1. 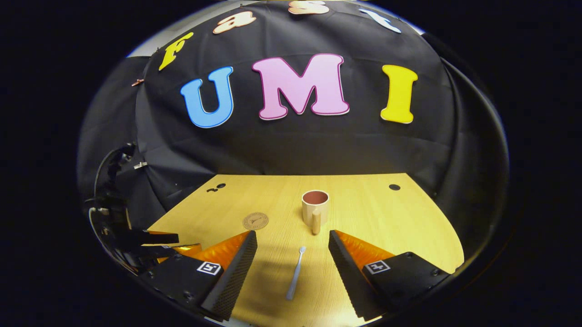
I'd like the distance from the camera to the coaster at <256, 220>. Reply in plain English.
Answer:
Maybe 44.2 cm.
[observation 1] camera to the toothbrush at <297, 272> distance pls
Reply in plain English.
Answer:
24.7 cm or so.
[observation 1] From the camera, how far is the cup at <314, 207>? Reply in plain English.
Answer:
I'd say 35.6 cm.
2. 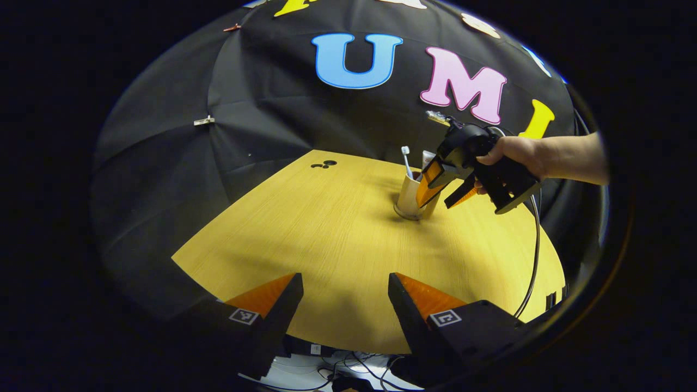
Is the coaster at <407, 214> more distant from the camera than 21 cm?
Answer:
Yes
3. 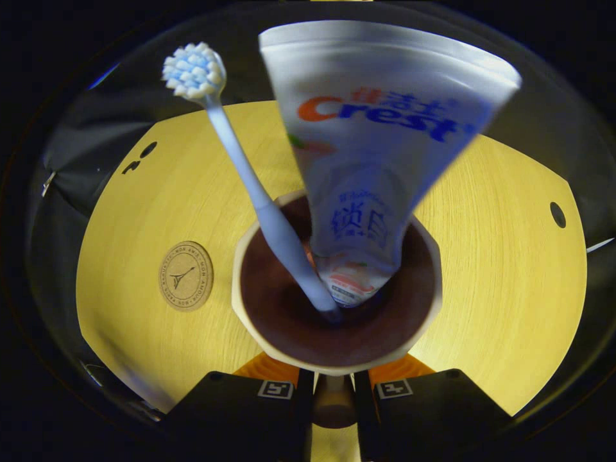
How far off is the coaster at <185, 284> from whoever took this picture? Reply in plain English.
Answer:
That's 20.5 cm.
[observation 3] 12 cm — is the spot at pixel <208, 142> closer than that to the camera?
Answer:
No
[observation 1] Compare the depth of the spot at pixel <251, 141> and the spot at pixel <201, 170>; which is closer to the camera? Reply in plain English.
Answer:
The spot at pixel <251, 141> is closest.
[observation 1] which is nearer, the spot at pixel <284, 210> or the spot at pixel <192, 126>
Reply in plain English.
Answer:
The spot at pixel <284, 210>, I think.
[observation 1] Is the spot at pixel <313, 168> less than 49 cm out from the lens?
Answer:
No
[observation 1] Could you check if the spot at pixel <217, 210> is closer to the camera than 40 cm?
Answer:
No
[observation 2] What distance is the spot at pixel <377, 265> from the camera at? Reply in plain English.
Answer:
The camera is 29.5 cm from the spot at pixel <377, 265>.
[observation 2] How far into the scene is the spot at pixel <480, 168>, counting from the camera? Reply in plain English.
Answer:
Its depth is about 21.1 cm.
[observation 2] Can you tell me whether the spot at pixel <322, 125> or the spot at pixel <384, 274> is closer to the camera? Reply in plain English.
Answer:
The spot at pixel <384, 274> is closer.
